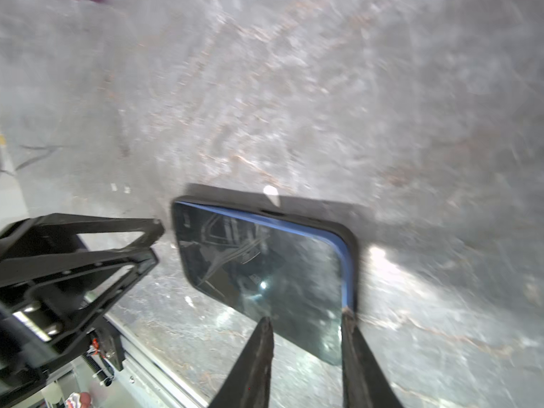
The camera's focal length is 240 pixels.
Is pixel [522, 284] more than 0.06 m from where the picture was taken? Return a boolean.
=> True
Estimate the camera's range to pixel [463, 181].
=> 0.084 m
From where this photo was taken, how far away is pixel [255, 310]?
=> 0.164 m
